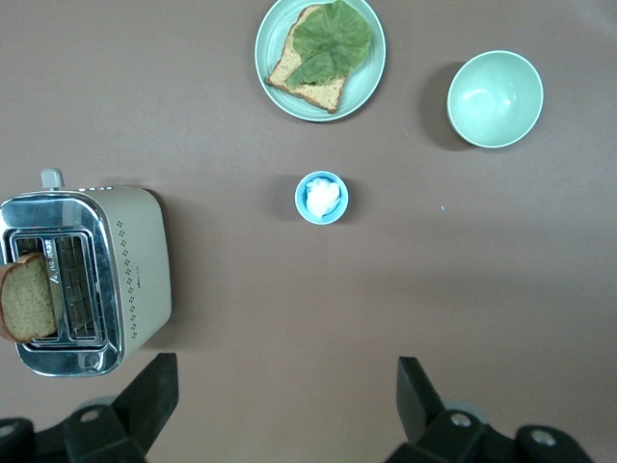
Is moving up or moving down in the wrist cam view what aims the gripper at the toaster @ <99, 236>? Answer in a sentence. In this camera frame, the fingers aim at the toaster @ <99, 236> once they move up.
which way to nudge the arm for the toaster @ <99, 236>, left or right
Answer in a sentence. To bring the tool in line with the toaster @ <99, 236>, nudge it left.
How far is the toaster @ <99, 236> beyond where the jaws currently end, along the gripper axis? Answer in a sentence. Moving straight along its axis, the tool tip reaches the level of the toaster @ <99, 236> after 31.3 centimetres.
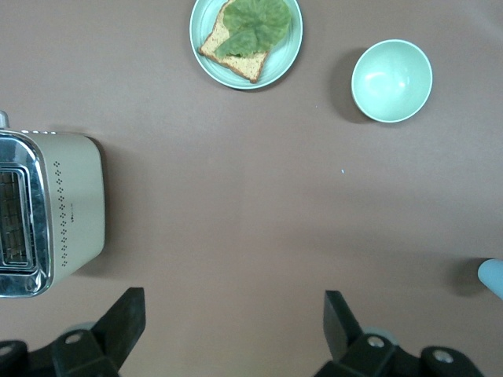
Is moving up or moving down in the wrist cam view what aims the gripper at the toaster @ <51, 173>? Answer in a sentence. In this camera frame, the fingers aim at the toaster @ <51, 173> once they move up.
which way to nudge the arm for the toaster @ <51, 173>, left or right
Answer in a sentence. To bring the tool in line with the toaster @ <51, 173>, nudge it left.
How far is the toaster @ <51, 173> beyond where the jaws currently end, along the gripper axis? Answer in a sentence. Moving straight along its axis, the tool tip reaches the level of the toaster @ <51, 173> after 29.0 centimetres.
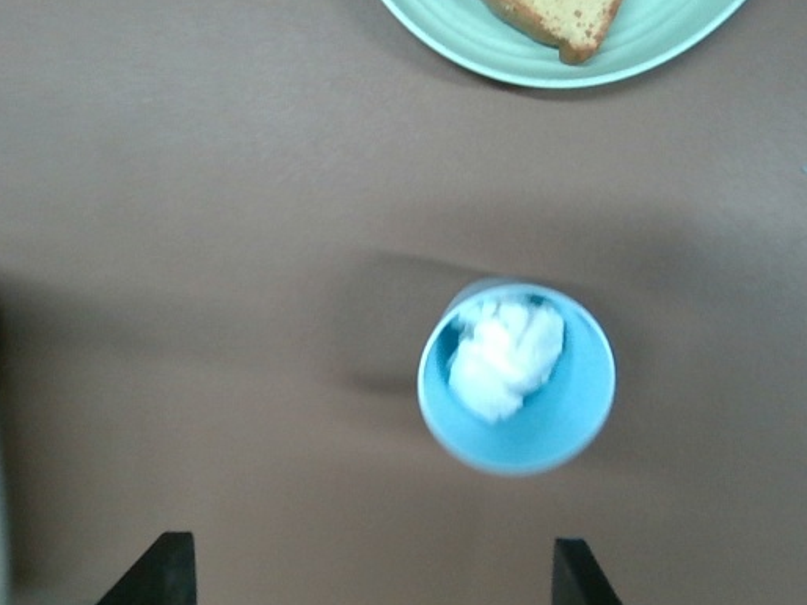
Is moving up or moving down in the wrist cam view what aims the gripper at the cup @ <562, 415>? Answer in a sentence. In this camera frame, the fingers aim at the cup @ <562, 415> once they move up.
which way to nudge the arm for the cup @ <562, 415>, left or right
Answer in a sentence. To bring the tool in line with the cup @ <562, 415>, nudge it right.
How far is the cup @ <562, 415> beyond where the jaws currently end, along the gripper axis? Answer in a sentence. Moving straight along its axis, the tool tip reaches the level of the cup @ <562, 415> after 10.9 centimetres.
